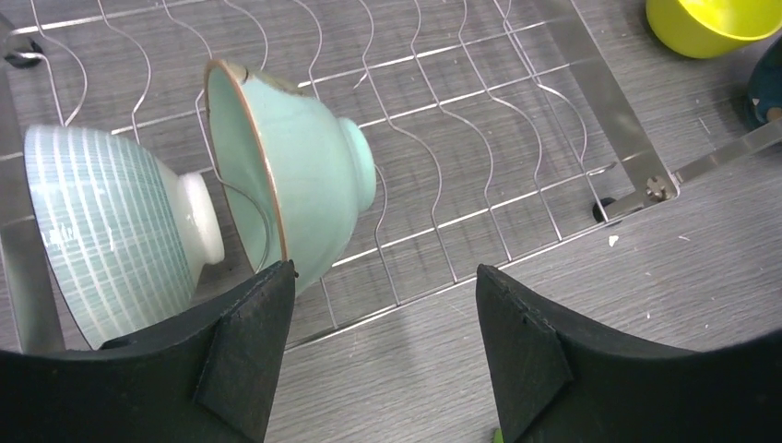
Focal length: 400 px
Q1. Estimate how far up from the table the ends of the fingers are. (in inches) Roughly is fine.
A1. 5in

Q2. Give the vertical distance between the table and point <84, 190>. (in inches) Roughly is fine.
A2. 5in

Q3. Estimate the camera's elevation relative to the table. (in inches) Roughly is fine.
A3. 11in

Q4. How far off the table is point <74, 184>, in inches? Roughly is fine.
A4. 5in

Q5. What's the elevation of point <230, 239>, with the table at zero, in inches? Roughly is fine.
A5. 0in

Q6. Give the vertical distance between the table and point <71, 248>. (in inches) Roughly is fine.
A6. 5in

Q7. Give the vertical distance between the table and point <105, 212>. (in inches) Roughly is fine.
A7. 5in

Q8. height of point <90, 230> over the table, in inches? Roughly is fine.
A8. 5in

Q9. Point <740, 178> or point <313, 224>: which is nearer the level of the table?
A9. point <740, 178>

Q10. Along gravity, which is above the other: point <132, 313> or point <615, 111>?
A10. point <132, 313>

